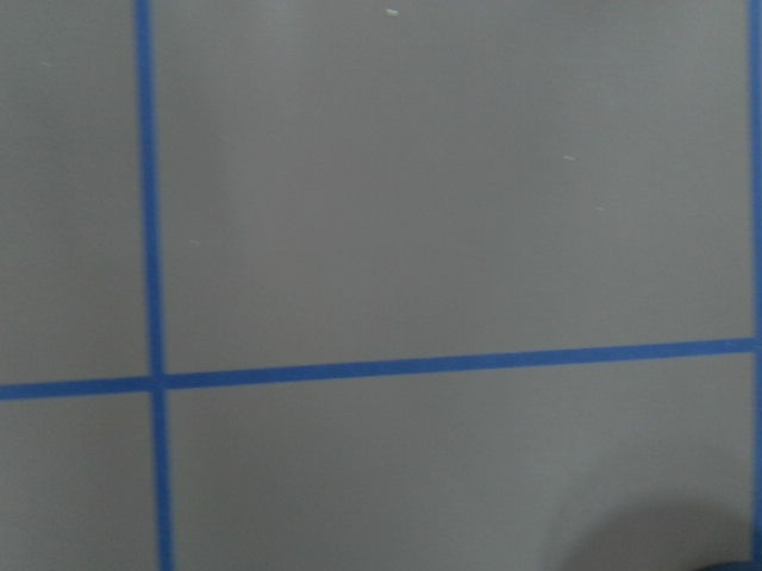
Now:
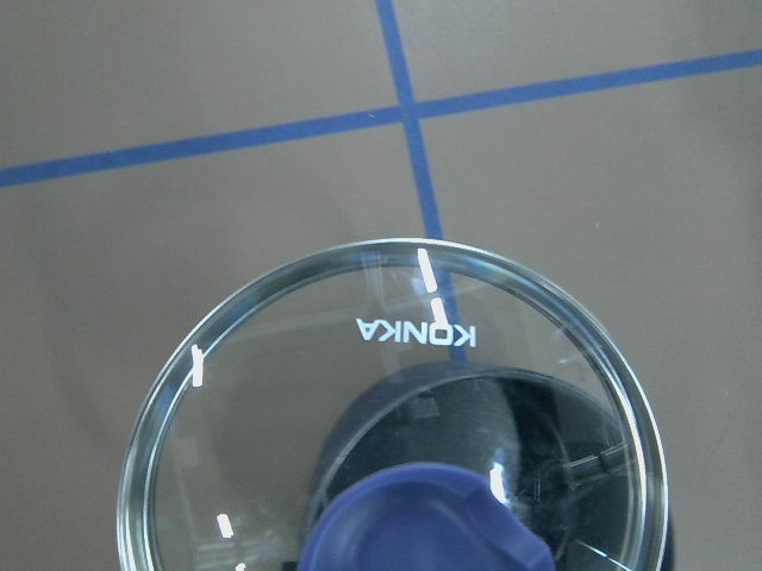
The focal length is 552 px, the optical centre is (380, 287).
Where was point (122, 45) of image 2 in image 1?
[530, 261]
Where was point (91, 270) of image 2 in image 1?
[478, 450]
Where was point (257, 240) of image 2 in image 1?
[616, 440]
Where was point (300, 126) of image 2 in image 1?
[666, 346]
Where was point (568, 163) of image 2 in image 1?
out of view
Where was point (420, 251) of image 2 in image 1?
out of view
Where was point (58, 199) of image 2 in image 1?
[461, 387]
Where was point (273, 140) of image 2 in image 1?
[642, 356]
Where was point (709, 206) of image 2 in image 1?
out of view
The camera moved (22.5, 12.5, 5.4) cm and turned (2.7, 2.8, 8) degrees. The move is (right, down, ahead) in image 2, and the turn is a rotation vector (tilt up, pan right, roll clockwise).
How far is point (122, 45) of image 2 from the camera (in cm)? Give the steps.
Same point in image 1: (530, 261)
Lens distortion: small
Without the rotation = (530, 261) rotated by (-2.7, -2.8, -8) degrees = (498, 269)
Shift in x = 498 - 122 = 376 px
Pixels from centre = 498 - 380 = 118 px
Depth = (focal length * move right - pixels from centre * move ahead) / shift = (552 * 22.5 - 118 * 5.4) / 376 = (12420 - 637.2) / 376 = 11782.8 / 376 = 31.3 cm
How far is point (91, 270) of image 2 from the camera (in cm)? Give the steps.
Same point in image 1: (478, 450)
Lens distortion: small
Without the rotation = (478, 450) rotated by (-2.7, -2.8, -8) degrees = (475, 464)
Shift in x = 475 - 91 = 384 px
Pixels from centre = 475 - 380 = 95 px
Depth = (focal length * move right - pixels from centre * move ahead) / shift = (552 * 22.5 - 95 * 5.4) / 384 = (12420 - 513) / 384 = 11907 / 384 = 31.0 cm
